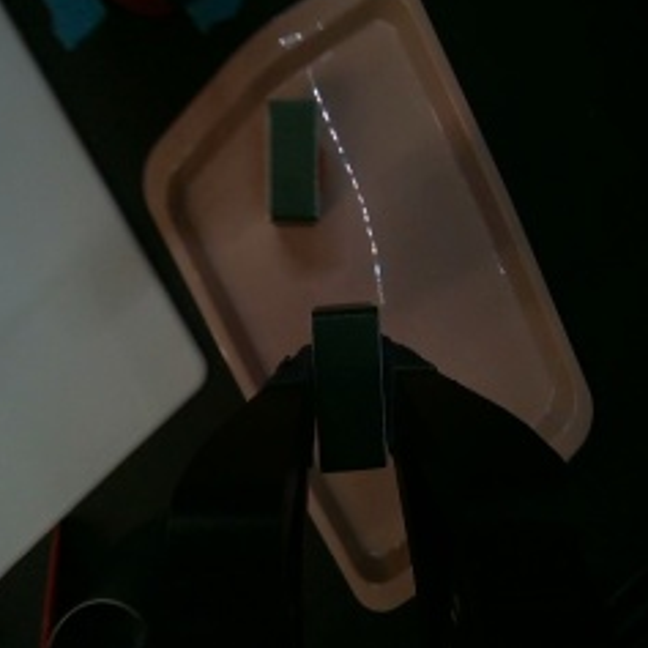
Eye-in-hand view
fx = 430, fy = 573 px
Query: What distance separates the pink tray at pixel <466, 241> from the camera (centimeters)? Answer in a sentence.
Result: I'd estimate 21.7 cm.
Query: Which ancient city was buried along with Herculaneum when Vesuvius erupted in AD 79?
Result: Pompeii
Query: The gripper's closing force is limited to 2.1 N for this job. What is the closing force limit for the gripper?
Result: The closing force limit is 2.1 N.
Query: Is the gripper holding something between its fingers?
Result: Yes, it is.
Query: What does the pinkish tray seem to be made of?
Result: Probably plastic
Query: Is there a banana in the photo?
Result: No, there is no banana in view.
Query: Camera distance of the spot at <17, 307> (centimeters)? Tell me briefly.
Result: Maybe 20.8 cm.
